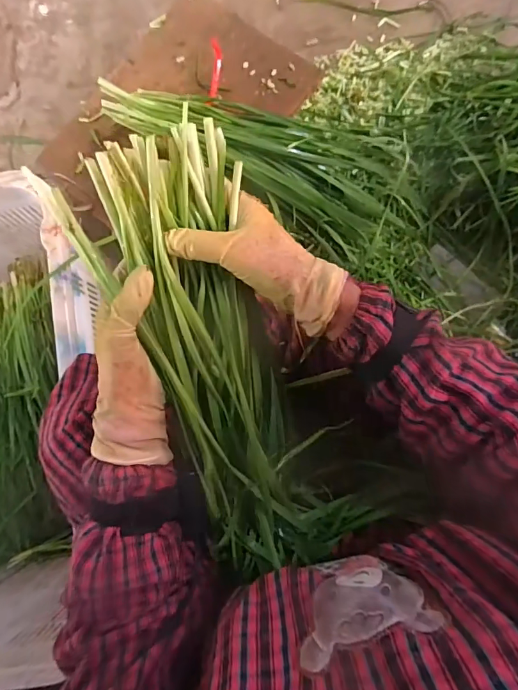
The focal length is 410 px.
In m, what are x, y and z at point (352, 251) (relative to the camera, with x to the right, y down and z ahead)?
(0.157, -0.157, 0.685)

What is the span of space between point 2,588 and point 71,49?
4.153 ft

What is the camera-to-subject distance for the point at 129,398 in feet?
1.067

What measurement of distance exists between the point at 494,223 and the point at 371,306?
0.609 metres

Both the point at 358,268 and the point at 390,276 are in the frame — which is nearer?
the point at 358,268

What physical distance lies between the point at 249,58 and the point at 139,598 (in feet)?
2.571

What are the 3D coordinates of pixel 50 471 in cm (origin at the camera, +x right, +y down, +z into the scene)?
(-22.5, 13.6, 44.1)

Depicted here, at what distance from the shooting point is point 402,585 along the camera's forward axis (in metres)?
0.255

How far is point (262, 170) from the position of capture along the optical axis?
0.629 m

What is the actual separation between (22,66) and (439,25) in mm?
1040

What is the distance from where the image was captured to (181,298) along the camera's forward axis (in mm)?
328

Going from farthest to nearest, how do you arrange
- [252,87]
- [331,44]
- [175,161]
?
[331,44], [252,87], [175,161]

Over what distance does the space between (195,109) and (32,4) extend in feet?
2.719

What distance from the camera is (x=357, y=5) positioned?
974mm

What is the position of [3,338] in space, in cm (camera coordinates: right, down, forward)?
(-50.7, -1.2, 81.1)

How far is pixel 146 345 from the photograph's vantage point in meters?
0.341

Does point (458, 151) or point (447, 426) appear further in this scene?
point (458, 151)

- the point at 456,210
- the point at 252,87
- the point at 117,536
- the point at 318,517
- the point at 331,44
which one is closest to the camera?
the point at 117,536

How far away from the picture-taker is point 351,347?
12.55 inches

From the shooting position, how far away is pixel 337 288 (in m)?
0.311

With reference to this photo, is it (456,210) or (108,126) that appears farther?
(456,210)

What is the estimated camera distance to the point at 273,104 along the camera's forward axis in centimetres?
68.3

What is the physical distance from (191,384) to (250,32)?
65.4 cm
